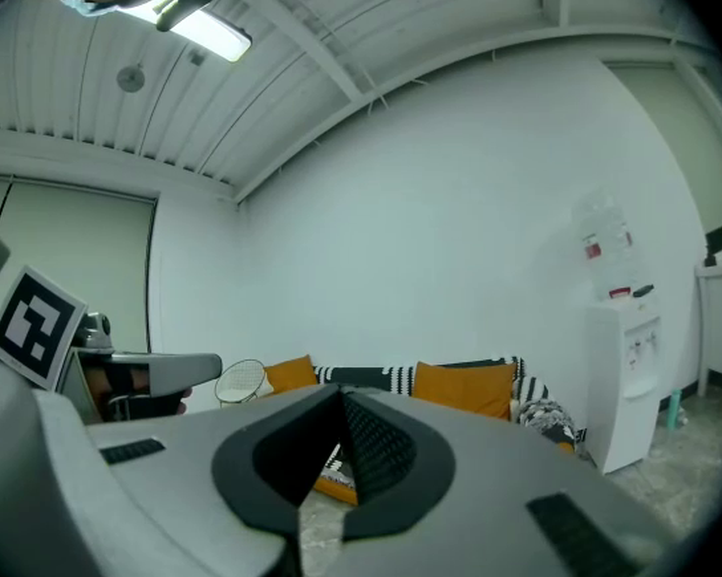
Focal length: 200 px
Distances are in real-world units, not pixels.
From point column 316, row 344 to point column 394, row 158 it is 158 cm.
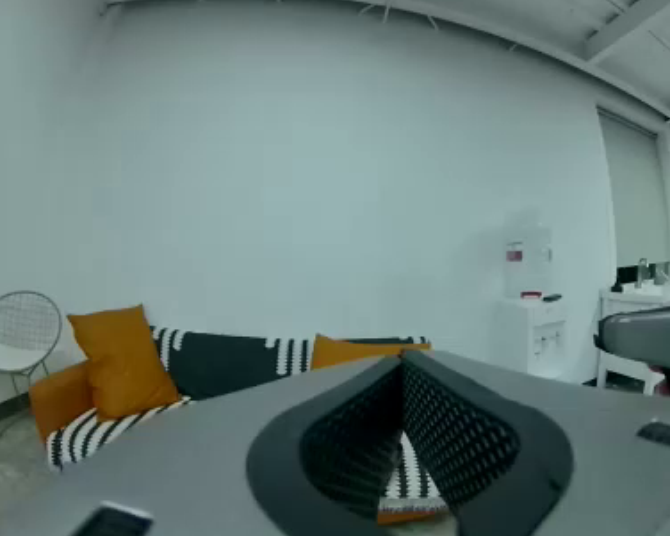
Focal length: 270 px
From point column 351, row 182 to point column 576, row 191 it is 167 cm.
